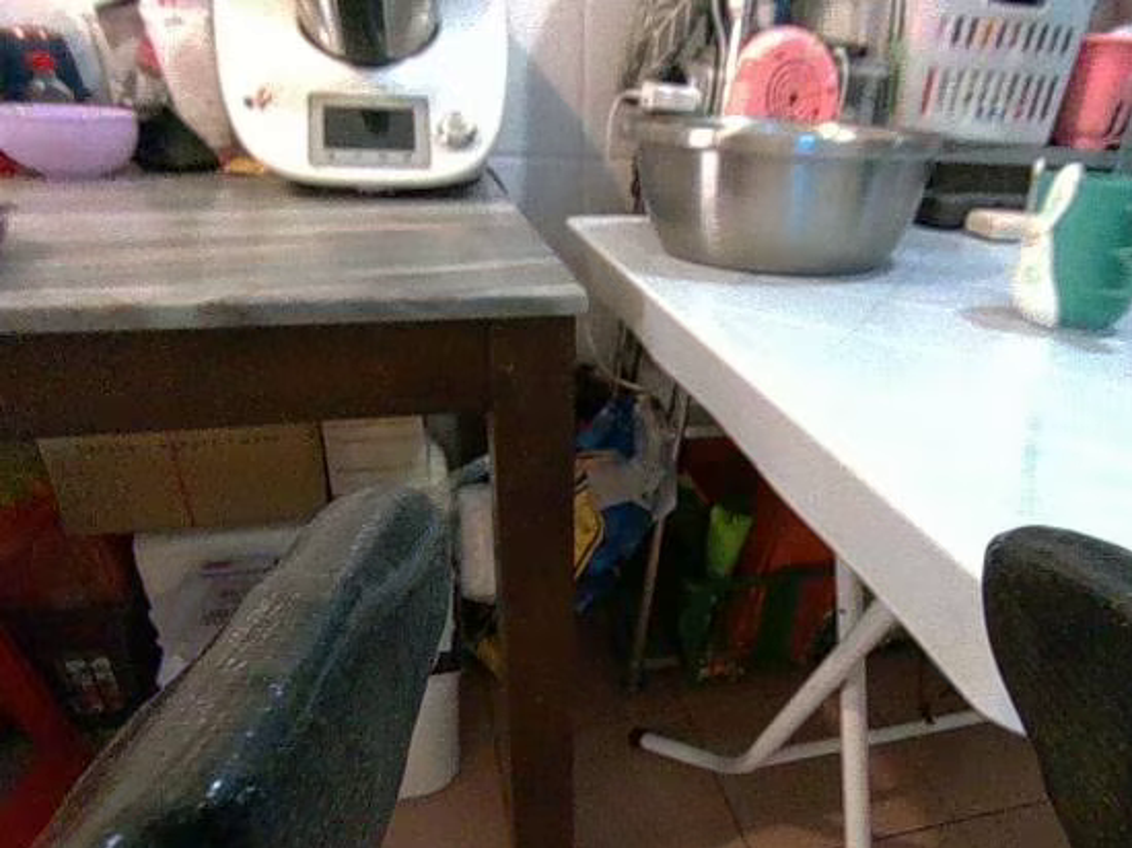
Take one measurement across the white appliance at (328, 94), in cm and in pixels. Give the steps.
True size ≈ 27.5 cm
Opposite edges: (223, 94), (503, 94)
Size in the image = 503 − 223 = 280 px
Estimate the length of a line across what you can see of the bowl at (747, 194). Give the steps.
True size ≈ 22.1 cm
Opposite edges: (643, 187), (916, 206)
Size in the image = √((916 − 643)² + (206 − 187)²) = 274 px
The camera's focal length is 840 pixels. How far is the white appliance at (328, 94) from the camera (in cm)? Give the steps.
Distance from the camera = focal length × true size / size in the image = 840 × 27.5 / 280 = 82.5 cm
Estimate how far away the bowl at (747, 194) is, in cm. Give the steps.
Distance from the camera = focal length × true size / size in the image = 840 × 22.1 / 274 = 67.8 cm
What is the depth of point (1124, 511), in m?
0.314
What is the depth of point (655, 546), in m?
1.127
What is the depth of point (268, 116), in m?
0.830
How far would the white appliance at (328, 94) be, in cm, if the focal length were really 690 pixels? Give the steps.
Distance from the camera = focal length × true size / size in the image = 690 × 27.5 / 280 = 67.8 cm
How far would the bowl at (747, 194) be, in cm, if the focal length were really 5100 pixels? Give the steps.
Distance from the camera = focal length × true size / size in the image = 5100 × 22.1 / 274 = 411.4 cm
